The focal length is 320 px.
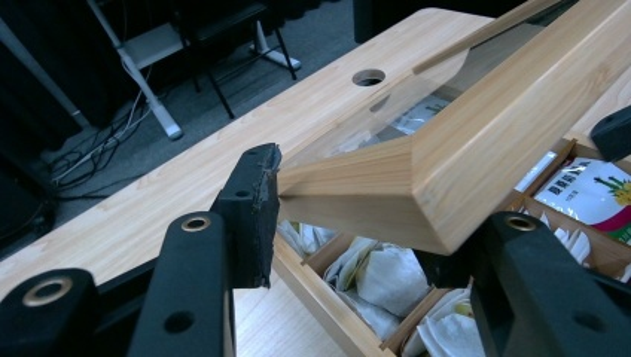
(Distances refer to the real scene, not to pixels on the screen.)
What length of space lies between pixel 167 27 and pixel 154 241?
5.618 ft

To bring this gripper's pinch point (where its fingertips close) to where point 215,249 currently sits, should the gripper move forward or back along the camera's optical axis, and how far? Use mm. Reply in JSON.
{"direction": "back", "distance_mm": 41}

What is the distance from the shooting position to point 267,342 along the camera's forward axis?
0.830 feet

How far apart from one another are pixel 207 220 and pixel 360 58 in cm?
51.2

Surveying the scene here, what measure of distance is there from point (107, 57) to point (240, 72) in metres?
0.72

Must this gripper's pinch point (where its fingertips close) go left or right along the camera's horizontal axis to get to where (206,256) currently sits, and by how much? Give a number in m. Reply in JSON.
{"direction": "left", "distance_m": 0.027}

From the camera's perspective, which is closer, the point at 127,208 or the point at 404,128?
the point at 404,128

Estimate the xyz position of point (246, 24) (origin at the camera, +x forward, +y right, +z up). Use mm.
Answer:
(1514, -327, 727)

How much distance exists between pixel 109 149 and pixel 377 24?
1.54m

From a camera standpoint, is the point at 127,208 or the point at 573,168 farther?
the point at 127,208

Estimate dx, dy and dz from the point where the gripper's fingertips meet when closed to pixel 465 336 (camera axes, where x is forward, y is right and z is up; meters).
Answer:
(0.068, 0.077, -0.091)

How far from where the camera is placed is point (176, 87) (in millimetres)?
2053

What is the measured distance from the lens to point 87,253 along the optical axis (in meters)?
0.35

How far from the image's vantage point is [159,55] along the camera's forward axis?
5.641 feet

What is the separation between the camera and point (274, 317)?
266mm

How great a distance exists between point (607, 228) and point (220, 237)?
0.802 ft

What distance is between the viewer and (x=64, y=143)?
181.2 cm

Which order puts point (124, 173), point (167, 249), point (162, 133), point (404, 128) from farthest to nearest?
1. point (162, 133)
2. point (124, 173)
3. point (404, 128)
4. point (167, 249)

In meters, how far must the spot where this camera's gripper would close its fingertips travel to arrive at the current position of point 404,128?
0.20

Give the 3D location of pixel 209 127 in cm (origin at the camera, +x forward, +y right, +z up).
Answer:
(168.2, -55.6, 27.0)

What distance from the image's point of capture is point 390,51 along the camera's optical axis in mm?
532

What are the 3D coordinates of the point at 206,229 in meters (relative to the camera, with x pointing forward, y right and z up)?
(0.073, -0.025, -0.012)

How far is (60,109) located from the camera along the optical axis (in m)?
1.78

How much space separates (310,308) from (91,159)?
1837 millimetres

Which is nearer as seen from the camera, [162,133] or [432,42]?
[432,42]

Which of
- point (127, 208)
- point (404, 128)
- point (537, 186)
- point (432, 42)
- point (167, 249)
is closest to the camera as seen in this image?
point (167, 249)

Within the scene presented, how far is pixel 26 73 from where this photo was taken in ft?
5.32
